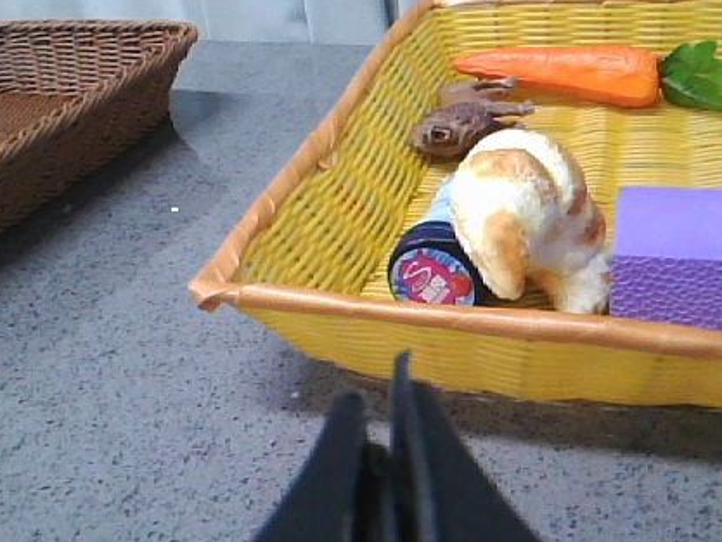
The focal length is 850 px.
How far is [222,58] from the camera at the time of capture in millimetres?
807

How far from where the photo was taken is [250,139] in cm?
63.0

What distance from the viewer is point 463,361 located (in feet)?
1.10

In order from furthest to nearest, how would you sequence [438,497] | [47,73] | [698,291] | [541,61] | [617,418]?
1. [47,73]
2. [541,61]
3. [617,418]
4. [698,291]
5. [438,497]

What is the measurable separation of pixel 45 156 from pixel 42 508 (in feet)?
0.83

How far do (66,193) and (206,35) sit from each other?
1.136 feet

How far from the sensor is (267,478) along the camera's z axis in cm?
34.3

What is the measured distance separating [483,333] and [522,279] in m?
0.04

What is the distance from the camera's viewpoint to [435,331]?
0.32 m

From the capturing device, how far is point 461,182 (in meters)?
0.35

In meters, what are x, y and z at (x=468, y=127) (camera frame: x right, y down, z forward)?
(0.066, -0.089, 0.521)

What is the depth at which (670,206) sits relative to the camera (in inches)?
13.84

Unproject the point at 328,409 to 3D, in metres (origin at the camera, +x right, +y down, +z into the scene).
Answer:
(-0.014, 0.060, 0.373)

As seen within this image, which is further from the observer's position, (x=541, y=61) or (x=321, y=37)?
(x=321, y=37)

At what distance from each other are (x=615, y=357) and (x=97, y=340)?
25.6 cm

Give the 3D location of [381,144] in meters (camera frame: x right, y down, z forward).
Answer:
(0.013, -0.077, 0.514)

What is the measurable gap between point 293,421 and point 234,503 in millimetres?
47

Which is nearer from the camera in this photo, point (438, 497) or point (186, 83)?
point (438, 497)

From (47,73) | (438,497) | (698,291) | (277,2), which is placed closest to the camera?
(438,497)

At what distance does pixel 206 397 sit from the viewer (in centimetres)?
38.8

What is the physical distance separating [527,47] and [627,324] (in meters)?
0.34

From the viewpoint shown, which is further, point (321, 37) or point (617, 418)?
point (321, 37)

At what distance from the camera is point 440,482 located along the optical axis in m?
0.09
